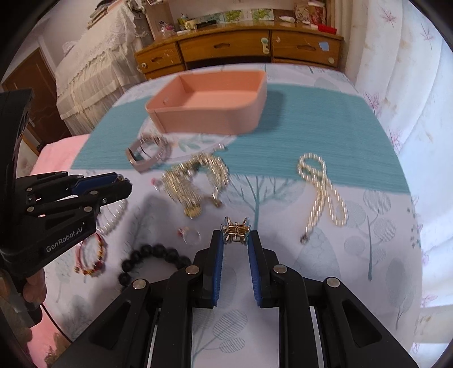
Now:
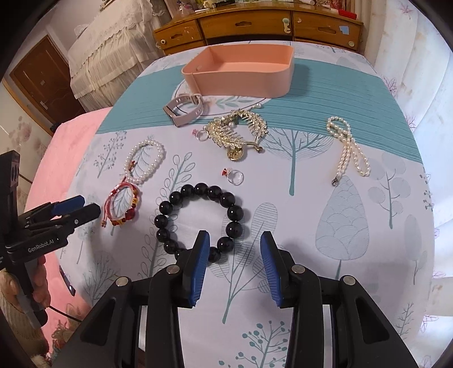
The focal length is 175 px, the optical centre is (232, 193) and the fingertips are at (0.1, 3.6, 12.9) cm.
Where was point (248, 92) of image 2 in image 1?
[213, 130]
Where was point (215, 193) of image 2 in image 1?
[171, 256]
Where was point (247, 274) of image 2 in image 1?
[208, 335]
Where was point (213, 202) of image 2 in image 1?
[170, 265]
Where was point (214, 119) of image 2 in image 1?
[172, 166]
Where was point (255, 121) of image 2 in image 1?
[216, 167]
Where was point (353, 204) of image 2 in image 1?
[325, 261]
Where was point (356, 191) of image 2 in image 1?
[329, 246]
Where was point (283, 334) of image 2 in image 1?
out of view
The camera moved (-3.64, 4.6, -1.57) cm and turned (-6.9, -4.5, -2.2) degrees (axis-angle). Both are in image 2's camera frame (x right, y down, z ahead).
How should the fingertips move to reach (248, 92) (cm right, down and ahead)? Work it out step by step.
Same point in image 1: (213, 130)
Lens distortion: too large to triangulate
Estimated depth ≈ 26.6 cm
Right of the camera ≈ 2.7 cm
Down from the camera ≈ -17.6 cm
Offset = (right, down, depth) - fingertips = (2.7, -17.6, 26.6) - (0.1, 3.6, 12.9) = (2.6, -21.2, 13.7) cm
Between the fingers? no
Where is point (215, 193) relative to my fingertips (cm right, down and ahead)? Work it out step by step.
Same point in image 1: (171, 256)
Lens distortion: too large to triangulate
Estimated depth ≈ 20.5 cm
Right of the camera = (x - centre x) × depth / focal length = (215 - 232) × 20.5 / 175 = -2.0 cm
Down from the camera = (y - centre y) × depth / focal length = (193 - 193) × 20.5 / 175 = 0.0 cm
Offset = (right, down, depth) - fingertips = (-2.0, 0.0, 20.5) - (0.1, 3.6, 12.9) = (-2.1, -3.6, 7.6) cm
Between the fingers? no
